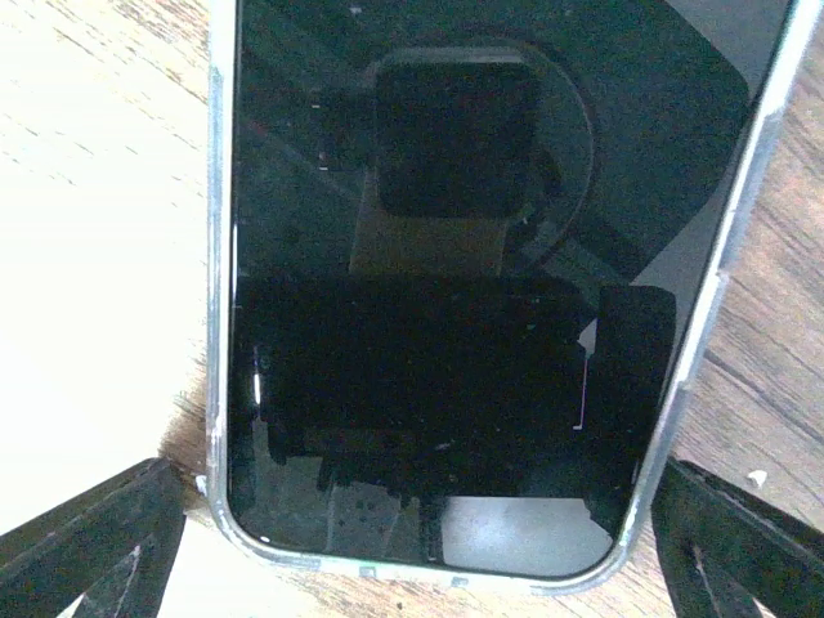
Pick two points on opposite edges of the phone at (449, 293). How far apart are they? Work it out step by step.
Actual span ~ 7.7 cm
Opposite edges: (210, 291), (720, 297)
Apparent span = sqrt((720 - 210)**2 + (297 - 291)**2) = 510 px
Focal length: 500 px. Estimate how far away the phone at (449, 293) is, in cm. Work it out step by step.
Distance = focal length * actual span / apparent span = 500 * 7.7 / 510 = 7.5 cm
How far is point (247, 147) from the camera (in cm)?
7.0
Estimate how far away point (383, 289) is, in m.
0.075
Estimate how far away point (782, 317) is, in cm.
8.6
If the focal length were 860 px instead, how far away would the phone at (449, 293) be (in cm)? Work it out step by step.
Distance = focal length * actual span / apparent span = 860 * 7.7 / 510 = 13.0 cm
